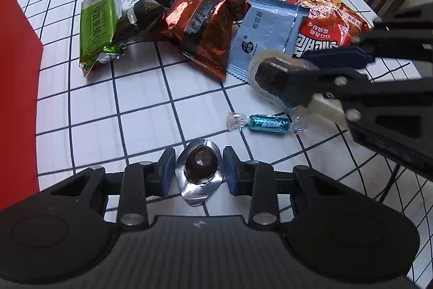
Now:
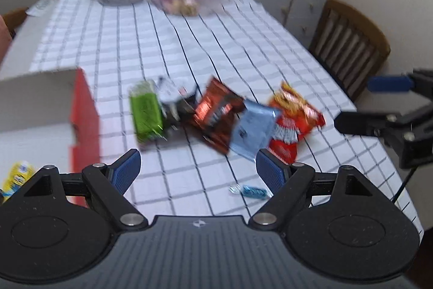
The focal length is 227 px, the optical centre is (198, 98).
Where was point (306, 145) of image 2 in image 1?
hidden
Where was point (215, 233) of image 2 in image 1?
on the gripper
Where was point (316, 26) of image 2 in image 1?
out of view
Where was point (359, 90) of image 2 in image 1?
hidden
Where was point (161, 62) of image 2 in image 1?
out of view
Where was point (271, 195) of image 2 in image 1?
[297, 150]
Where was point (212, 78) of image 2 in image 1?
out of view
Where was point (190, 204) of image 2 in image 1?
hidden
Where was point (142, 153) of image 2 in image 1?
[90, 86]
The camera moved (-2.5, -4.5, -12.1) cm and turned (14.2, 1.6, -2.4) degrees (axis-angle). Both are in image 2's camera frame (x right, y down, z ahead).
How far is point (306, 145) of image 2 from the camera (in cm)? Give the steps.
Same point in image 1: hidden, so can't triangulate
Estimated depth ≈ 33.7 cm
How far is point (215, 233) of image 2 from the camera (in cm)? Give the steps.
Same point in image 1: it moves with the camera, so can't triangulate
Estimated depth ≈ 5.4 cm
